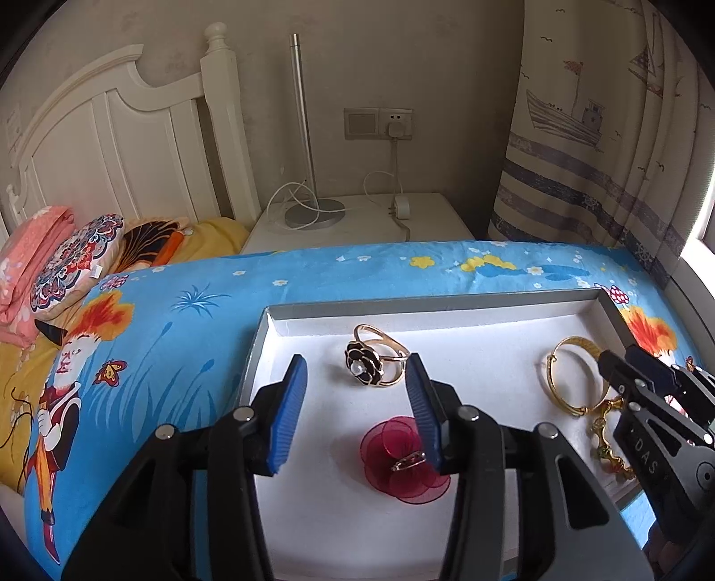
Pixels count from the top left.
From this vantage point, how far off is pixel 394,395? 16.0 centimetres.
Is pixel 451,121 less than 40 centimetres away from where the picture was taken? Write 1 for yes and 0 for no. 0
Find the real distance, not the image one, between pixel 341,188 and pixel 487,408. 69.3 centimetres.
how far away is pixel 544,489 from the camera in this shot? 3.9 centimetres.
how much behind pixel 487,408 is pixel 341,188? 57.7 centimetres.
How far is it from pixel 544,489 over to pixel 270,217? 72.8 centimetres.
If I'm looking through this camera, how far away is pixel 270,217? 67.3 centimetres.
